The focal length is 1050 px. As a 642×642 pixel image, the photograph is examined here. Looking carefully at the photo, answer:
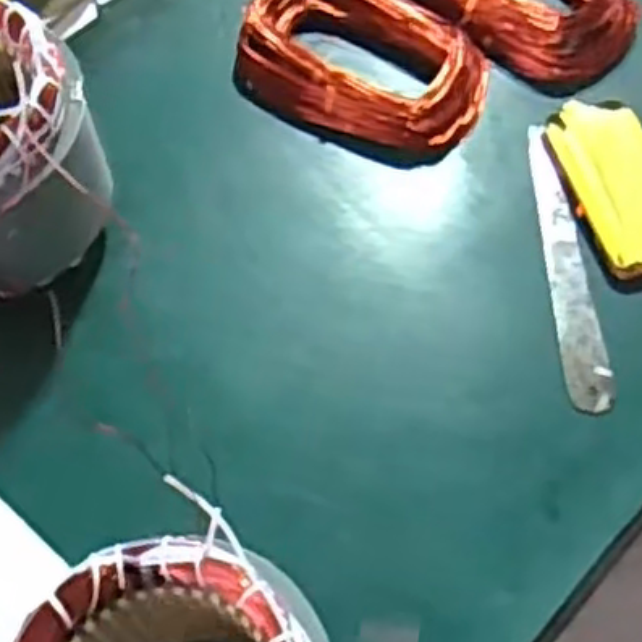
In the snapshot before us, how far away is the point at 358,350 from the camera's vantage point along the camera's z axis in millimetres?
744

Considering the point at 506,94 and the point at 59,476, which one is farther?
the point at 506,94

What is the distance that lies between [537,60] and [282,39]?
0.210 m

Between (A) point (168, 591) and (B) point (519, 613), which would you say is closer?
(A) point (168, 591)

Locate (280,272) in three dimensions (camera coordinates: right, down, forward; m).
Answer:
(-0.030, -0.036, 0.766)

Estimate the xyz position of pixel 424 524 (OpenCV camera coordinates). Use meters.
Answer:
(0.066, 0.130, 0.680)

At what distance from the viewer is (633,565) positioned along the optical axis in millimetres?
1443

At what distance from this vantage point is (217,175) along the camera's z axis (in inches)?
31.18

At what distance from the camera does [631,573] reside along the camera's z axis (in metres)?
1.445

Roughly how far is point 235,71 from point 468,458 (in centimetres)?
35.8

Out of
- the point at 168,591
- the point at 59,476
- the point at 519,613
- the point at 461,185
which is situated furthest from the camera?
the point at 461,185

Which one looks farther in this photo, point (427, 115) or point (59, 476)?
point (427, 115)

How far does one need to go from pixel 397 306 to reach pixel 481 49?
23.3cm

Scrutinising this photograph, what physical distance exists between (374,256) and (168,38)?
0.830 feet

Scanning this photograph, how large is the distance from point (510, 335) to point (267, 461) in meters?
0.190

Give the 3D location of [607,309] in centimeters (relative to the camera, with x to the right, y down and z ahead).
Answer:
(20.2, -0.8, 73.7)

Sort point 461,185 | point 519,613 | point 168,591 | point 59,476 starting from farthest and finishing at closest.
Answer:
point 461,185
point 59,476
point 519,613
point 168,591

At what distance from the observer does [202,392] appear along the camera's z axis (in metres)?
0.730

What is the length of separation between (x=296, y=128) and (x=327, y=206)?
0.238 feet

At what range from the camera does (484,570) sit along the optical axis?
2.158 feet

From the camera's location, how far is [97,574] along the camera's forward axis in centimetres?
49.1

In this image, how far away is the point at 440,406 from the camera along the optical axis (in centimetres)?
72.0

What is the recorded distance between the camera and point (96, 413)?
71.8cm
